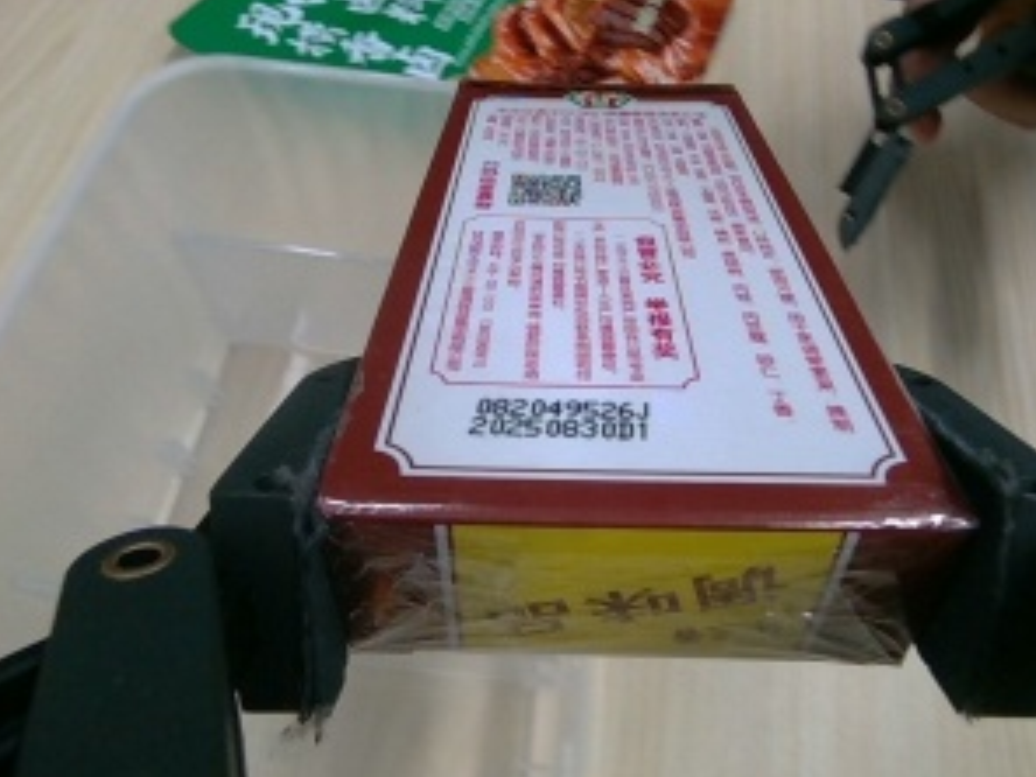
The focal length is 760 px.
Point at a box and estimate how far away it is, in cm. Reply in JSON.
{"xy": [635, 474], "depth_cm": 7.1}
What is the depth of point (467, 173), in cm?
12.5
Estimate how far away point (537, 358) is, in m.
0.083
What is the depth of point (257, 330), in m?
0.264
